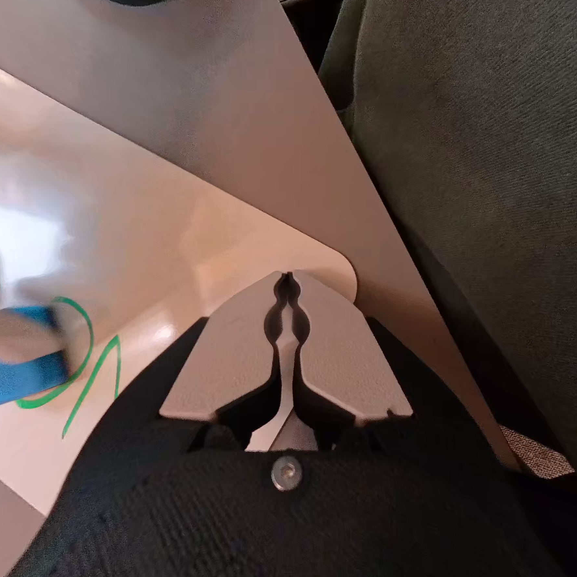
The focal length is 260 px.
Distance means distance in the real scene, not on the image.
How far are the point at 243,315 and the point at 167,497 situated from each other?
2.27 inches

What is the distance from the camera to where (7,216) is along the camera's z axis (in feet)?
0.57

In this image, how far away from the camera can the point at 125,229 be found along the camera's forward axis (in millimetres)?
164

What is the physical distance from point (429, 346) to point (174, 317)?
5.71 inches

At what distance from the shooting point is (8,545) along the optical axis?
0.17 m

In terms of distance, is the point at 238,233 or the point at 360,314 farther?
the point at 238,233

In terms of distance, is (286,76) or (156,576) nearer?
(156,576)

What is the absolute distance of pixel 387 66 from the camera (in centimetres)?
13.3

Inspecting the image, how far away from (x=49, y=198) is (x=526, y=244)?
0.26m

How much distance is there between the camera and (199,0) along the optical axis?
16.4 cm

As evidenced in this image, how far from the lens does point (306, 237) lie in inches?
5.87

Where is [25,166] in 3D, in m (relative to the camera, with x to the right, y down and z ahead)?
(-0.173, -0.080, 0.175)

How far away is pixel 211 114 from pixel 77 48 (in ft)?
0.34

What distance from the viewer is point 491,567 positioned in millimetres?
39

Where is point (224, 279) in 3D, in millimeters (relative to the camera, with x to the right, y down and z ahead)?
(-37, -5, 154)

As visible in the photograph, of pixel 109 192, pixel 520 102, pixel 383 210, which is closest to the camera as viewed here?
pixel 520 102

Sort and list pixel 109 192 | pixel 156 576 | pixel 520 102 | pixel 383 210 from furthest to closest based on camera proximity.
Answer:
pixel 109 192, pixel 383 210, pixel 520 102, pixel 156 576

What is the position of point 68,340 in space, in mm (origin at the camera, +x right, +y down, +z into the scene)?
(-140, 33, 166)

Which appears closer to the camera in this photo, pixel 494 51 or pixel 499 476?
pixel 499 476

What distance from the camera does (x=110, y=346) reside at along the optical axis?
0.16 metres

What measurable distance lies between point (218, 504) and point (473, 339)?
13.8 centimetres

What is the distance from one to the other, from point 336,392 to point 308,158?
0.13 m

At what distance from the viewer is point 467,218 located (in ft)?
0.37
